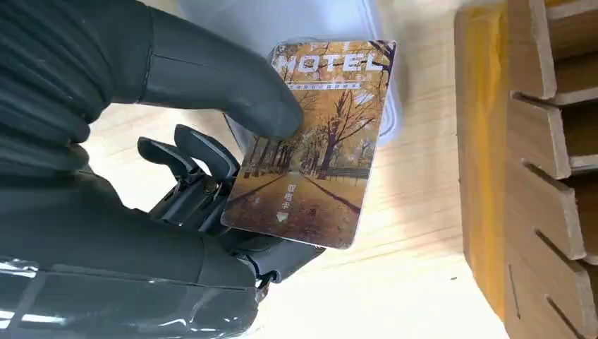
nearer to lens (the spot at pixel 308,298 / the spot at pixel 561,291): The spot at pixel 561,291
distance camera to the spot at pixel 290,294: 25.1cm
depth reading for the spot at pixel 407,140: 19.5cm
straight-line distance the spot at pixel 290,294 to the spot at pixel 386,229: 9.7cm
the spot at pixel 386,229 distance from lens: 22.1cm
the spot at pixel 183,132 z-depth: 14.6cm
